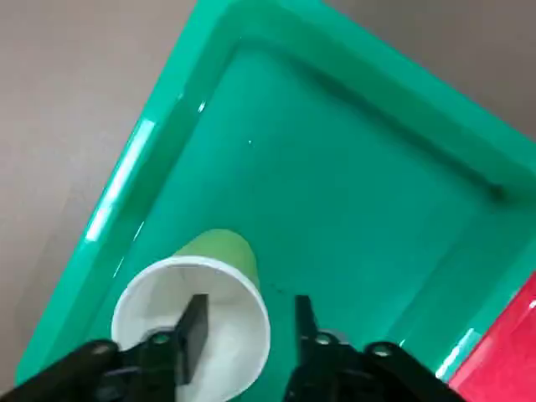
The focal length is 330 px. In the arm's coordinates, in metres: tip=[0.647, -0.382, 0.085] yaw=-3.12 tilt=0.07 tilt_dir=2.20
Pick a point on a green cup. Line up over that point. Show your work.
Green cup: at (233, 335)
Spot straight below the gripper: (252, 311)
Error right in the picture ≈ -0.010 m
Error up in the picture ≈ -0.018 m
Picture right, in the arm's axes = (cos(yaw), sin(yaw)) = (cos(-3.12), sin(-3.12)) = (-1.000, -0.022)
Picture up, in the arm's axes = (-sin(yaw), cos(yaw)) = (0.022, -1.000)
Move = error right * picture right + error up * picture up = -0.010 * (-1.000, -0.022) + (-0.018) * (0.022, -1.000) = (0.010, 0.018) m
Target = tip + move = (0.647, -0.382) + (0.010, 0.018) = (0.657, -0.364) m
Distance to move = sqrt(0.010^2 + 0.018^2) = 0.021 m
Lined up to begin with (within 0.02 m)? 0.021 >= 0.02, so no
